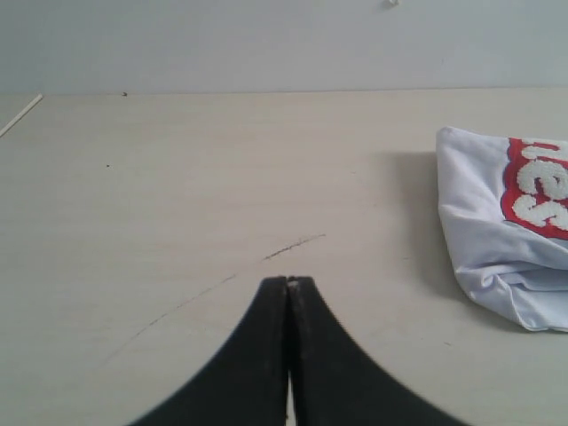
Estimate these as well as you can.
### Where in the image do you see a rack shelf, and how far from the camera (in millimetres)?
I don't see any rack shelf in this image.

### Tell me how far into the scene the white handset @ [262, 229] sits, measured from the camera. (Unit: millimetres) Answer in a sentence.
No white handset in view, so I can't say.

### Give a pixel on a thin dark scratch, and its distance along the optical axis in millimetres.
[292, 247], 390 mm

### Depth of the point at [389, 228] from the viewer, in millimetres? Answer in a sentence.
By my estimate, the point at [389, 228] is 406 mm from the camera.

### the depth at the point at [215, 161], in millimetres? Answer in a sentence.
In this image, the depth of the point at [215, 161] is roughly 514 mm.

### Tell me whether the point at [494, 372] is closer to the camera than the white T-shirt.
Yes.

